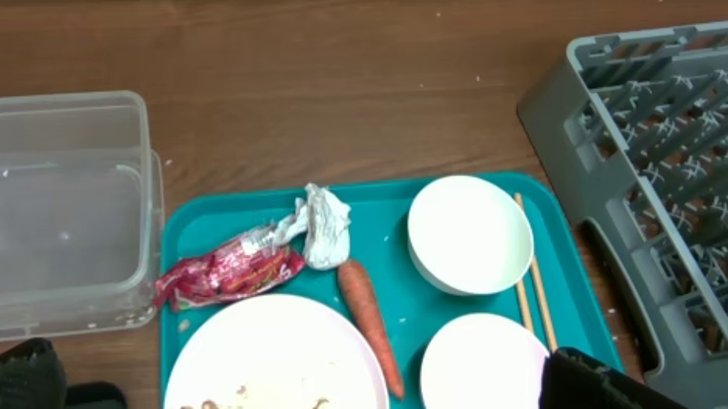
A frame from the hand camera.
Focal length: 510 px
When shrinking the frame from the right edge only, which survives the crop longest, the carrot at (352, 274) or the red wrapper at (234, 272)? The red wrapper.
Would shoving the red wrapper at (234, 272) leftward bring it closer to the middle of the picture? No.
